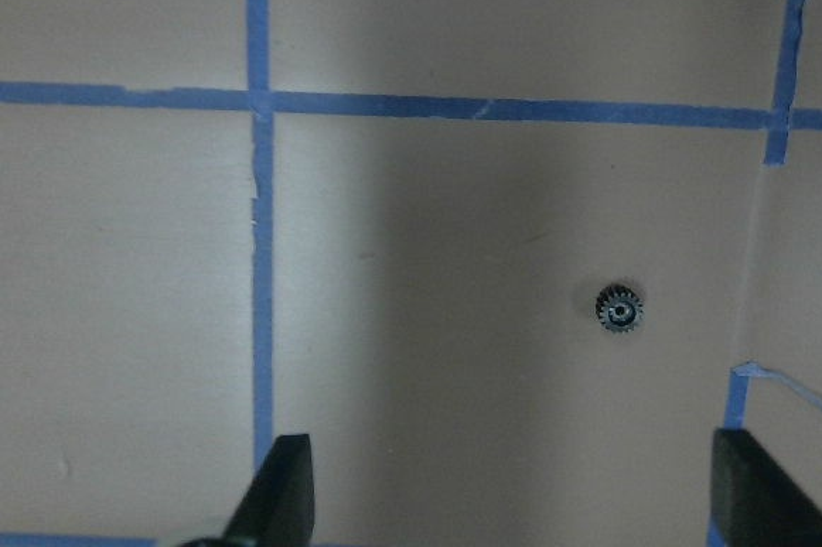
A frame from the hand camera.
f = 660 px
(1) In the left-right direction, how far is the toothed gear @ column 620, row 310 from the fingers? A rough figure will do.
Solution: Right 66 mm
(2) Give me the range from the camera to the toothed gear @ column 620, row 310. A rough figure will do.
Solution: 320 mm
